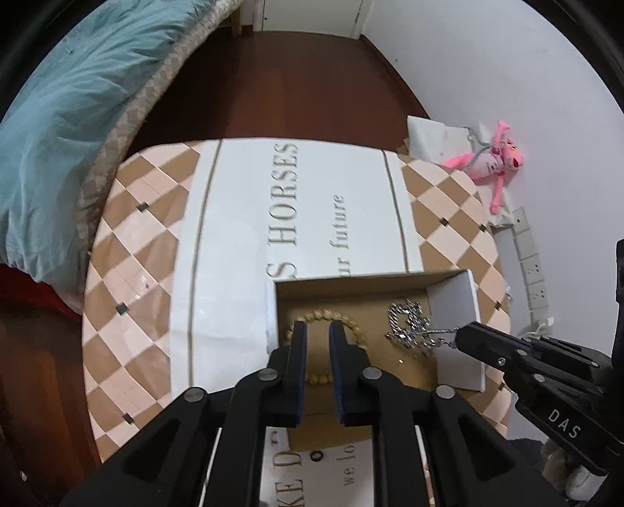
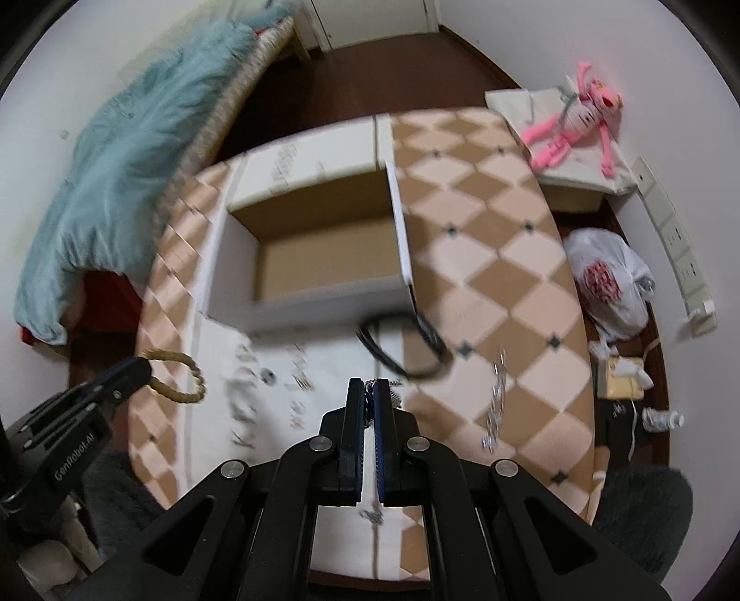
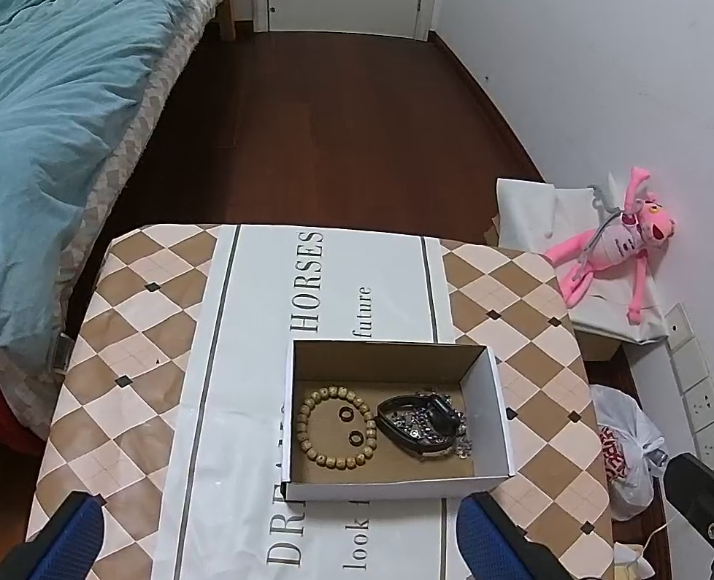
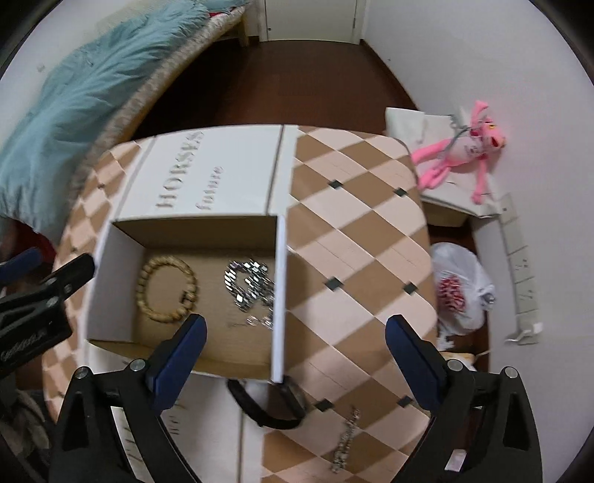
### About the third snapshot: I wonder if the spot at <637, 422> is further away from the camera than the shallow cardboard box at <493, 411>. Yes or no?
yes

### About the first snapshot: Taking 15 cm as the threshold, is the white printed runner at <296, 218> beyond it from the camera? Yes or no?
yes

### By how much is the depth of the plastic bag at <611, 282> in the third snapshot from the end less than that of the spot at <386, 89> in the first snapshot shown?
70.8 cm

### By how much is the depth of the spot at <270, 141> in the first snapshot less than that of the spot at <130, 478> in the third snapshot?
4.9 cm

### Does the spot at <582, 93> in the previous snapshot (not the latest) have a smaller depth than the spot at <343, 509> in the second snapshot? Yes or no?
no

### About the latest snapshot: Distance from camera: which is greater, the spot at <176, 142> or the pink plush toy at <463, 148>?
the pink plush toy at <463, 148>

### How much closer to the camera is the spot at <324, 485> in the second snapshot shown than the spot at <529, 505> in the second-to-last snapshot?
30.6 cm

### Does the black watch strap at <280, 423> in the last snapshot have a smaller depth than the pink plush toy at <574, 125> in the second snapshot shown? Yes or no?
yes

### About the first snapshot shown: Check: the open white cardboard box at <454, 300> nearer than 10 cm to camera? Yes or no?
no

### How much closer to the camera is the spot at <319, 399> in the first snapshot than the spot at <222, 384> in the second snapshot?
7.6 cm

